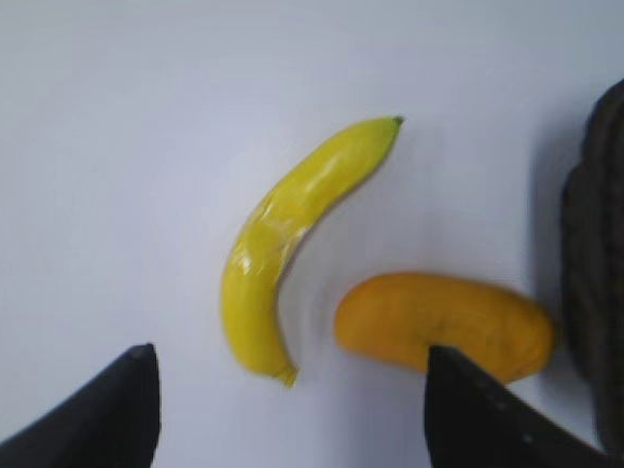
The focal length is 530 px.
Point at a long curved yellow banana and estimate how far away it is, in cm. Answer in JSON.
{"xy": [286, 243], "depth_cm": 30.4}
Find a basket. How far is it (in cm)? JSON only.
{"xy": [594, 270], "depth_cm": 27.9}
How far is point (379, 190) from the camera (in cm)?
33.1
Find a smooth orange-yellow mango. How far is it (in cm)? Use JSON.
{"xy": [441, 324], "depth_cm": 30.1}
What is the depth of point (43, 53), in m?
0.33
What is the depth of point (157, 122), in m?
0.33
